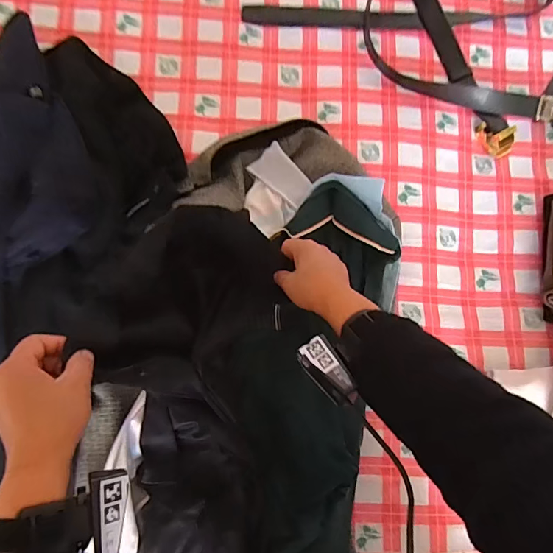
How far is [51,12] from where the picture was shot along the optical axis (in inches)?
29.09

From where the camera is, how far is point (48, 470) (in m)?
0.282

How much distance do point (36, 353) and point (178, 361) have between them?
14.2 cm

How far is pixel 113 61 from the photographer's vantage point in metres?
0.731

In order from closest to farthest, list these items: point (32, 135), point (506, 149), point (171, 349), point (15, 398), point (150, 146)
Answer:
point (15, 398) < point (171, 349) < point (32, 135) < point (150, 146) < point (506, 149)

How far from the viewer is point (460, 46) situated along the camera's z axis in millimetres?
773

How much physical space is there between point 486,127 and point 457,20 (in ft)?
0.672

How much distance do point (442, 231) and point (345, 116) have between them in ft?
0.802

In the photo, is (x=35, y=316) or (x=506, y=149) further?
(x=506, y=149)

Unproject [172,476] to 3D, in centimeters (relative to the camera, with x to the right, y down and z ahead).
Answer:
(-13.1, 25.4, 49.4)

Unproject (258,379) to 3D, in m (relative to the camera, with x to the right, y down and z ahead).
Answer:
(-0.024, 0.137, 0.522)

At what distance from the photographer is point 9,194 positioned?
1.782ft

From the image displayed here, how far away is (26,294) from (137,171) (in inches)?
9.13

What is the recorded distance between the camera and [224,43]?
750 mm

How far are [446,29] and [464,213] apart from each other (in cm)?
31.1

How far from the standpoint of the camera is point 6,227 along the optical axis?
527mm

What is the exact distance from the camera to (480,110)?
0.739m

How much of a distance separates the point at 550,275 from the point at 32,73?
0.782 meters

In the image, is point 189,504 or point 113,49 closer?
point 189,504

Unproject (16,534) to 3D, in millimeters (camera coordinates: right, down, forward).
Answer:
(-170, 170, 254)

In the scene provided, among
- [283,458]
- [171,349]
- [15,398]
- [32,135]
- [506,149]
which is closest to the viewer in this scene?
[15,398]

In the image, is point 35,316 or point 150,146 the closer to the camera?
point 35,316

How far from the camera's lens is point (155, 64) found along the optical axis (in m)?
0.739
